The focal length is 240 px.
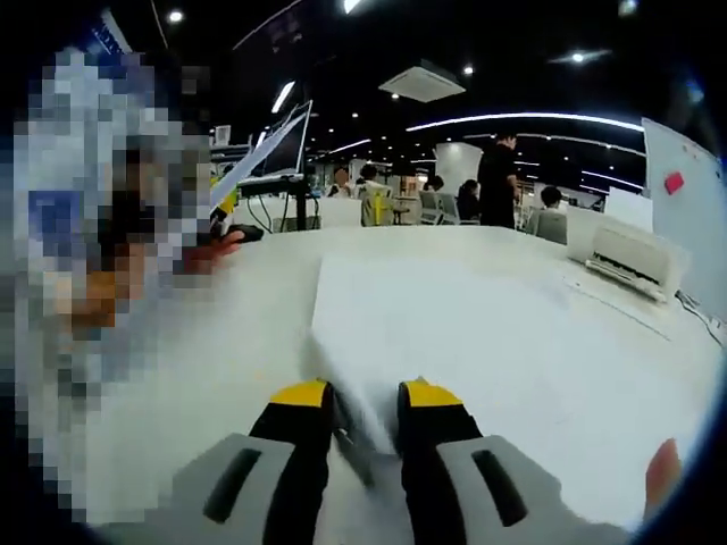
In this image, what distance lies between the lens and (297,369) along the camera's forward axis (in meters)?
0.135

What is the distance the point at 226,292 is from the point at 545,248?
31.90 inches

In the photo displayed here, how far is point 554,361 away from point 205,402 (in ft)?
0.787

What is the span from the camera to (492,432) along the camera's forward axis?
8.9 cm

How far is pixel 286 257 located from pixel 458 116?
474.4cm

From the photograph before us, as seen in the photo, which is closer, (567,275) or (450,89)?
(567,275)

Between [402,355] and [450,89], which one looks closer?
[402,355]

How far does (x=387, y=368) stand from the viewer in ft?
0.451

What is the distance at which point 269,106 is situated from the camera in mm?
3353

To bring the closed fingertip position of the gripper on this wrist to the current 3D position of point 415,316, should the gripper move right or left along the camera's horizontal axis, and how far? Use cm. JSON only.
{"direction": "right", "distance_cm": 3.2}

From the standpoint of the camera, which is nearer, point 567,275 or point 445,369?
point 445,369

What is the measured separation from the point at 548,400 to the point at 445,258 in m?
0.301

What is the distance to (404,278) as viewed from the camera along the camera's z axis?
0.919 ft

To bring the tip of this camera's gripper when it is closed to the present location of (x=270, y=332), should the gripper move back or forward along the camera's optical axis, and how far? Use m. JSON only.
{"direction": "forward", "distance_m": 0.043}

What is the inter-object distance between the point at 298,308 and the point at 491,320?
17.5 cm

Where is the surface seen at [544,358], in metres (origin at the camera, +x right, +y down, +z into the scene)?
(0.140, 0.064, 0.139)

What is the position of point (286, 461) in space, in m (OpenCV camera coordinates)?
(-0.022, 0.053, 0.050)

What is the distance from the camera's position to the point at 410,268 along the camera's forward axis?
0.323 meters

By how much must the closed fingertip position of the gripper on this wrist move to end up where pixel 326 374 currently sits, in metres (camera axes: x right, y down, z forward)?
(-0.034, 0.003, 0.004)

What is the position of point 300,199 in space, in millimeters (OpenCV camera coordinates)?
(-228, -273, 801)

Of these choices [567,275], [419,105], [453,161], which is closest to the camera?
[567,275]

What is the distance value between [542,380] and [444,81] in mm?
3446

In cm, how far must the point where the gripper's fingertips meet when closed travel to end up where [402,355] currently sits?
2.5

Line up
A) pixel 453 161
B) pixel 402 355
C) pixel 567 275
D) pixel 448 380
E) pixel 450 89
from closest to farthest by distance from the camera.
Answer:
pixel 448 380 → pixel 402 355 → pixel 567 275 → pixel 450 89 → pixel 453 161

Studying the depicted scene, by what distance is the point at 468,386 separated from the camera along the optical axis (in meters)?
0.121

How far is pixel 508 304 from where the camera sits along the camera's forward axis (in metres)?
0.221

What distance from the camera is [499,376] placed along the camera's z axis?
0.417ft
